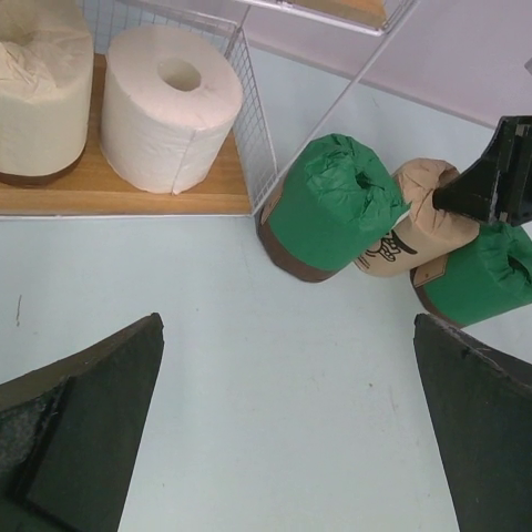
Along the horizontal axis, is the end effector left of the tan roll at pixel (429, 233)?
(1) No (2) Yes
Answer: 2
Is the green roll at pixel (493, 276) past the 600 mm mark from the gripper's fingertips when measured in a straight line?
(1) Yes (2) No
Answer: 2
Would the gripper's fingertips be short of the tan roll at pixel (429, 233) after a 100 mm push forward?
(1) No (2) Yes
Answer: 2
